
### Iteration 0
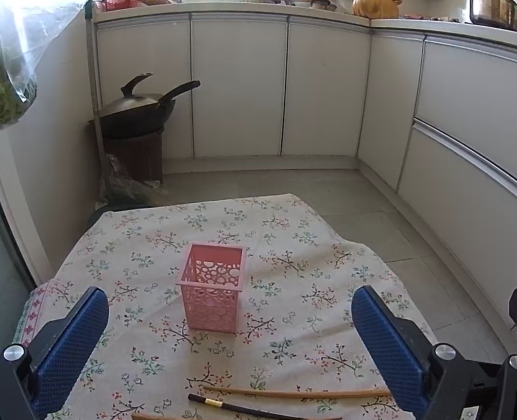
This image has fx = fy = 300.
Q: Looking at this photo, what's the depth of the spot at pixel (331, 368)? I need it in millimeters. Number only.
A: 336

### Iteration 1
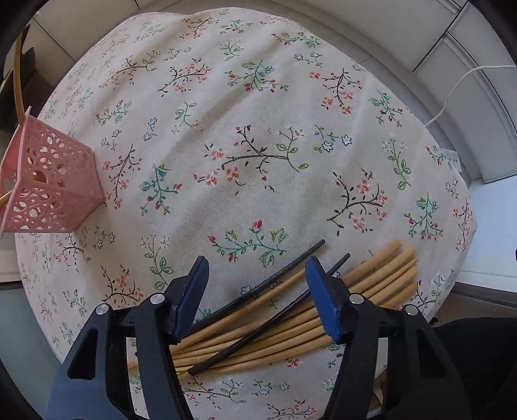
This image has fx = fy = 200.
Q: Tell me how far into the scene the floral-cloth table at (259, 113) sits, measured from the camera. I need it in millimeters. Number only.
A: 142
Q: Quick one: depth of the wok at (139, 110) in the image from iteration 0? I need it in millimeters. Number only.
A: 862
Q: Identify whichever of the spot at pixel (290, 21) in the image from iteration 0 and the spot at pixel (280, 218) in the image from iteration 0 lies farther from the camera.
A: spot at pixel (290, 21) in the image from iteration 0
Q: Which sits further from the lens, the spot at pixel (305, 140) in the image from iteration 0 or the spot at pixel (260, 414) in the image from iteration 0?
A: spot at pixel (305, 140) in the image from iteration 0
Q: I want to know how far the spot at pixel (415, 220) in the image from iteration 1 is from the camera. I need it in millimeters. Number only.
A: 131
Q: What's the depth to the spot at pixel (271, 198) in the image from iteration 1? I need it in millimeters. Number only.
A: 136
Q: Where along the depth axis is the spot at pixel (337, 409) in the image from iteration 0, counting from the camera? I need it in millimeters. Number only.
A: 285
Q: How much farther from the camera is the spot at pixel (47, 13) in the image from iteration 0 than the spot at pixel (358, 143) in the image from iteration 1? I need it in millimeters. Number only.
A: 87
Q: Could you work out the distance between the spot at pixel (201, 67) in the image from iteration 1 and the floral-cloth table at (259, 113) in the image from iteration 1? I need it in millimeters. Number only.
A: 84
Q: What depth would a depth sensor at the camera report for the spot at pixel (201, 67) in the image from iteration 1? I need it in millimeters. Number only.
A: 150
